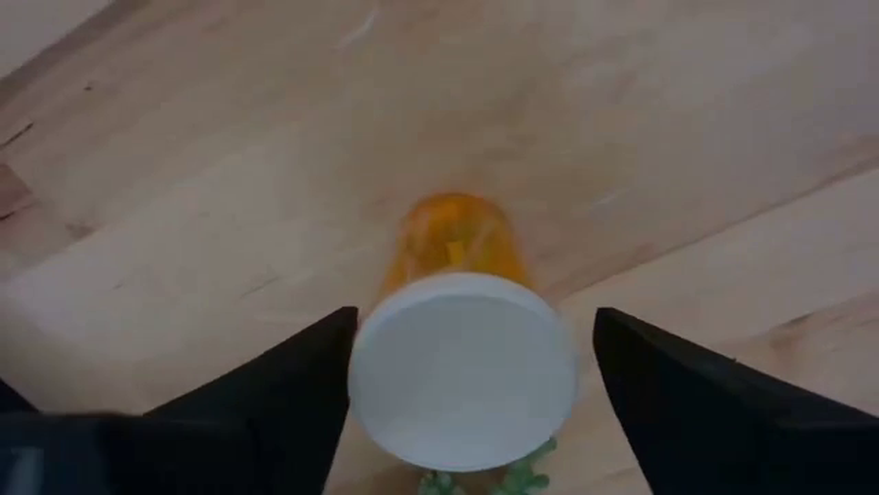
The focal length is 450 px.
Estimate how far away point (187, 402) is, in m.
0.061
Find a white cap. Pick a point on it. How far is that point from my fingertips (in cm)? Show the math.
Where the fingertips would meet: pixel (483, 329), depth ~ 11.0 cm
White cap: pixel (462, 373), depth ~ 8.2 cm
Forward = object depth - fingertip depth = 8.2 - 11.0 = -2.8 cm
Right of the fingertips ~ -0.6 cm
Down from the fingertips ~ 0.3 cm
Total distance = sqrt(forward**2 + right**2 + down**2) = sqrt((-2.8)**2 + (-0.6)**2 + 0.3**2) = 2.9 cm
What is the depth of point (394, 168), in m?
0.140
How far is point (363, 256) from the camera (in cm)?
15.4
